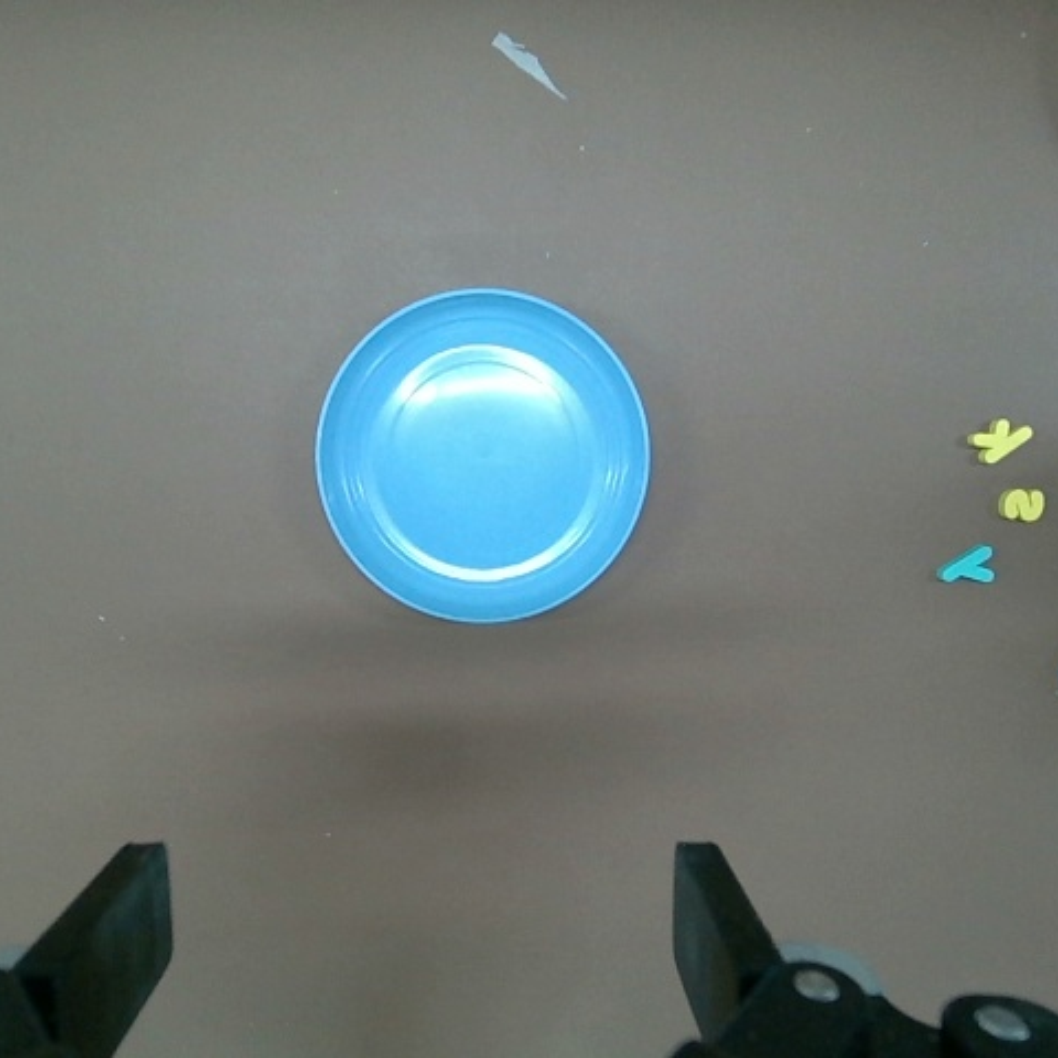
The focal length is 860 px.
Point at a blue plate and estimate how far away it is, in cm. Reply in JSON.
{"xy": [483, 452], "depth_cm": 52.2}
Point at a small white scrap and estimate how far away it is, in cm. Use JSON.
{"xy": [530, 67], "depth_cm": 50.2}
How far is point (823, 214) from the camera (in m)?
0.51
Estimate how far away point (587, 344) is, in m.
0.50
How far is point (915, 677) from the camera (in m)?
0.55
